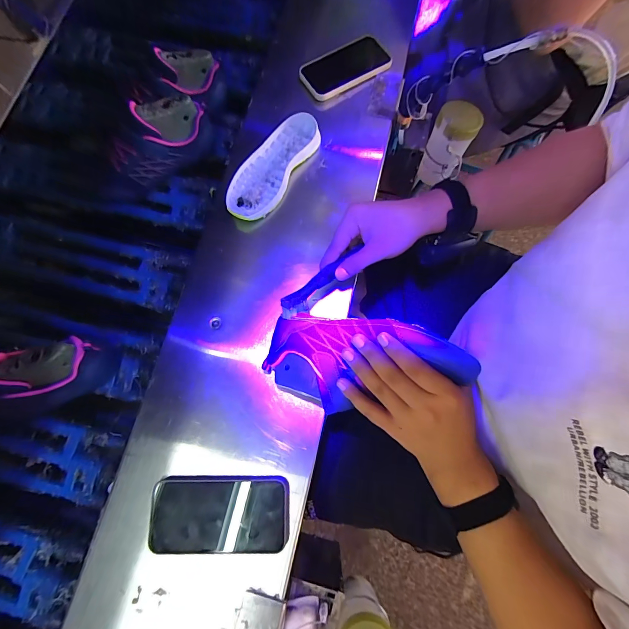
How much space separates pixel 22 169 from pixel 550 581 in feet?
3.061

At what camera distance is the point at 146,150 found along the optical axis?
504mm

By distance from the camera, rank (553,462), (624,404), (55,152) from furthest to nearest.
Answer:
(55,152) > (553,462) > (624,404)

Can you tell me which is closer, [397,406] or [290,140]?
[397,406]

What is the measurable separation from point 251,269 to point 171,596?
1.471 feet

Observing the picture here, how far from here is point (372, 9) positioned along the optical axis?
27.26 inches

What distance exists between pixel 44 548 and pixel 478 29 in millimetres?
1184

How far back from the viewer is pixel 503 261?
0.584m

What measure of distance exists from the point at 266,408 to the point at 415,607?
3.307 feet

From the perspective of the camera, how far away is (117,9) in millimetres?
699

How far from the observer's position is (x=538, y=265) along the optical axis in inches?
13.07

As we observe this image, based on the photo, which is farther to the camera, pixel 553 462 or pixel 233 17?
pixel 233 17

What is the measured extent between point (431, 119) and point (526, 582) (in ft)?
2.182

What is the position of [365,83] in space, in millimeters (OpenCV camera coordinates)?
(89, -398, 563)

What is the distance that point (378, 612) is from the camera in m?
0.428

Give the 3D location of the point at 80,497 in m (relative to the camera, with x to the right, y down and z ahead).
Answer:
(-0.322, 0.251, 0.449)

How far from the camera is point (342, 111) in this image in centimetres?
56.4

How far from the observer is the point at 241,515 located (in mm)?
386

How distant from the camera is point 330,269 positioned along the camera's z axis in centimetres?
41.0

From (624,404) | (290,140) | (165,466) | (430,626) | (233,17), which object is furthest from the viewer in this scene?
(430,626)

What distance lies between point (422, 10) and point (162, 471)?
1153 millimetres

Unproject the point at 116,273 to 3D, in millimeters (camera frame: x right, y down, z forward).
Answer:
(-327, -68, 539)

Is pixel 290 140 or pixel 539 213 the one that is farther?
pixel 290 140
